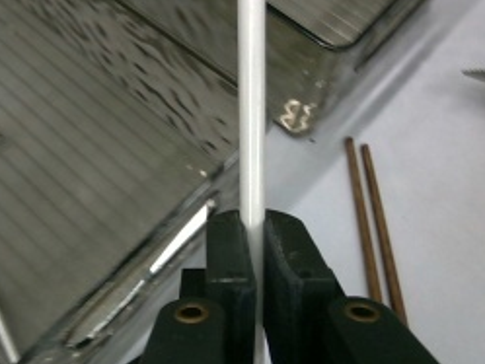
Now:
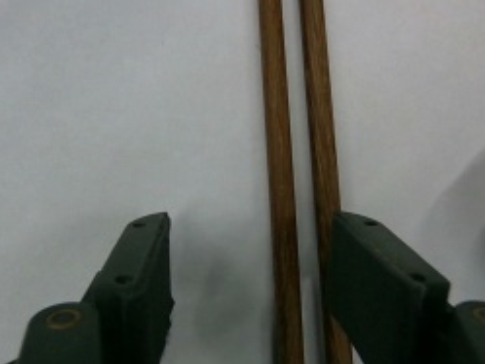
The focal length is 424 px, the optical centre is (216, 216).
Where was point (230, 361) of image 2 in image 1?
out of view
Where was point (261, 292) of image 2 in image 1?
out of view
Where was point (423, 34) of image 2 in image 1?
[460, 336]
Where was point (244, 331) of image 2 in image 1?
out of view
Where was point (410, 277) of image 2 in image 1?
on the gripper
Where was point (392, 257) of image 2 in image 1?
on the gripper
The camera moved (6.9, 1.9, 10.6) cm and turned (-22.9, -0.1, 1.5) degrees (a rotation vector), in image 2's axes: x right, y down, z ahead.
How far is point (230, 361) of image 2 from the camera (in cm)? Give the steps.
In image 1: out of view, so can't triangulate
Depth by eye ≈ 11.8 cm
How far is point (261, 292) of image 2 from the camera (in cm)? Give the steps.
In image 1: out of view, so can't triangulate
Depth by eye ≈ 11.7 cm
